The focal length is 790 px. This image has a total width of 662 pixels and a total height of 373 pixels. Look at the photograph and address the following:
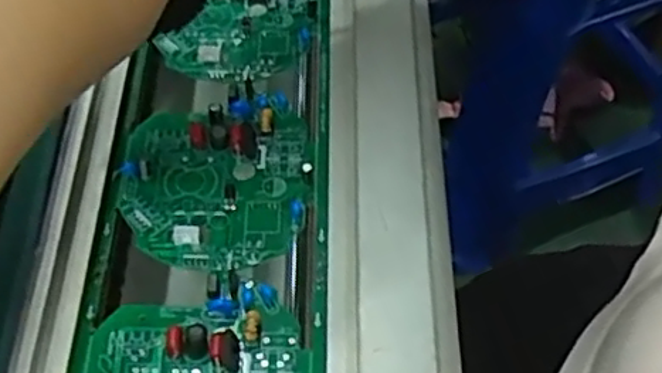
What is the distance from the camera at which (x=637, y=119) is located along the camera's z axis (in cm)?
140.8

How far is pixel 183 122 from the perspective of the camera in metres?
0.36

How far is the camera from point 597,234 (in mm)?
1253

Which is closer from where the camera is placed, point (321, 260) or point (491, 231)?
point (321, 260)

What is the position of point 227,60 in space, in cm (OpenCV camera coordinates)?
(-5.1, -6.1, 39.1)

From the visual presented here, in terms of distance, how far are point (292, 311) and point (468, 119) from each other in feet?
2.09

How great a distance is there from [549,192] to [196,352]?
88.4cm

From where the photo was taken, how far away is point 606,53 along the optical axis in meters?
1.32

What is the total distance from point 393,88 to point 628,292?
0.632 feet

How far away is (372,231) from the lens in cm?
32.6

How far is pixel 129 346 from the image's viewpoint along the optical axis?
0.973ft

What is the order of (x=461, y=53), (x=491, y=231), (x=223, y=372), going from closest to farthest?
1. (x=223, y=372)
2. (x=461, y=53)
3. (x=491, y=231)

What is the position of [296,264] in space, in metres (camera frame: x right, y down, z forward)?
(-0.014, 0.032, 0.324)

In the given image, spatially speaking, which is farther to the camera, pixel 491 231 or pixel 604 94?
pixel 604 94

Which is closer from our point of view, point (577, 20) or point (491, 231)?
point (577, 20)

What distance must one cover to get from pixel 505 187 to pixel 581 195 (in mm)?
173

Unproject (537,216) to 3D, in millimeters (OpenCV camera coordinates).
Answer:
(287, 43, 1129)

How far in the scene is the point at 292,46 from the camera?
1.306 ft

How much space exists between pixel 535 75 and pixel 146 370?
72.2cm

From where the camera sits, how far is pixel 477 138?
94.1 centimetres

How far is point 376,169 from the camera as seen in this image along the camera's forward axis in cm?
34.5

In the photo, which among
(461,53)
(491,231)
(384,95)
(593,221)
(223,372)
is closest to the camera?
(223,372)

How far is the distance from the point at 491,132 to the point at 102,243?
2.267 ft
